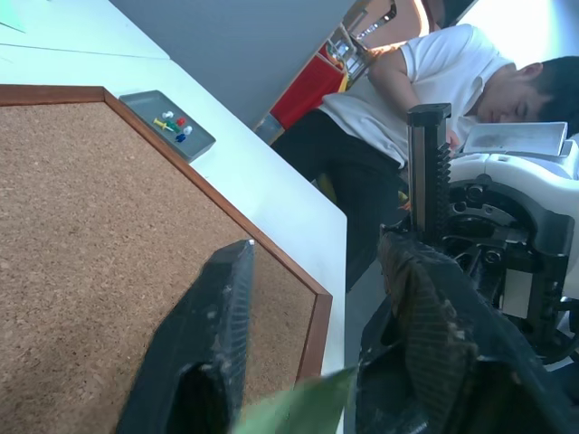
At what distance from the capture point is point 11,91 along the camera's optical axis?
24.1cm

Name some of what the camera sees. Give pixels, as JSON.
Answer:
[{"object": "person", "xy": [407, 99]}]

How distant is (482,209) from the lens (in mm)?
138

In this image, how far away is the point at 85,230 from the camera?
205mm

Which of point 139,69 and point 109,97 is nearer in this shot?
point 109,97

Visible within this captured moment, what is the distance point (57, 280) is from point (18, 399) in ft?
0.19

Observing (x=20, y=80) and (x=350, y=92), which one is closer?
(x=20, y=80)

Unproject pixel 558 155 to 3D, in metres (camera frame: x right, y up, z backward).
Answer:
(0.109, 0.027, -0.141)

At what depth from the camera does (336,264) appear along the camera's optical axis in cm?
46.4

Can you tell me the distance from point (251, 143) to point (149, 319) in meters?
0.43

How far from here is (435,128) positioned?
12.2cm

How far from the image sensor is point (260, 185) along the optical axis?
473 mm

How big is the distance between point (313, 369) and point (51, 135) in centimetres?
24.7

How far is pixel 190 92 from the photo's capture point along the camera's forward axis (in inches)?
21.58

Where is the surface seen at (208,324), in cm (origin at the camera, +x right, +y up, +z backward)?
(-1.5, -1.9, -6.5)

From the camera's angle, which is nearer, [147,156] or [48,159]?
[48,159]

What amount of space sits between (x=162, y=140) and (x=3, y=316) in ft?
0.80

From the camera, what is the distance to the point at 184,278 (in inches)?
9.15
